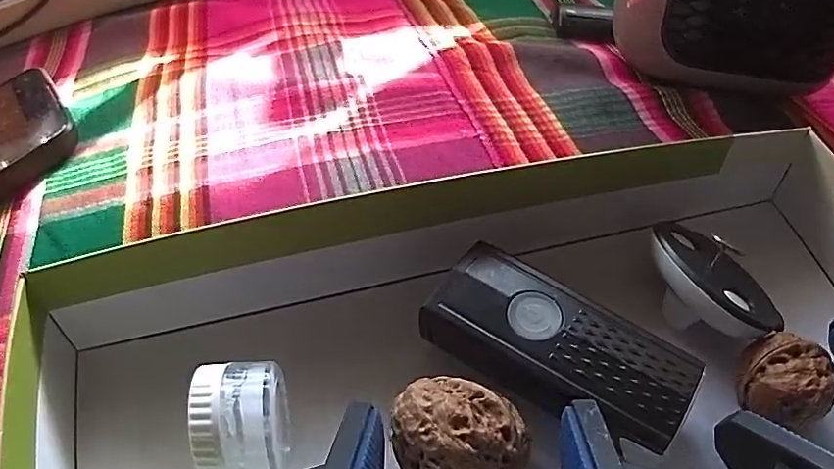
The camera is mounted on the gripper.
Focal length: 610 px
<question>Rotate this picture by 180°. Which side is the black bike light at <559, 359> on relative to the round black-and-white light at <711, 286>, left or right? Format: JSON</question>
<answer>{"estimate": "right"}</answer>
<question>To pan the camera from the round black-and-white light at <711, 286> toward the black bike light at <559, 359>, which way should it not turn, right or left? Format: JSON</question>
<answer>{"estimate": "right"}</answer>
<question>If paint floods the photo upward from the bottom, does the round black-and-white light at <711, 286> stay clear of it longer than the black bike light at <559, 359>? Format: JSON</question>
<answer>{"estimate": "yes"}</answer>
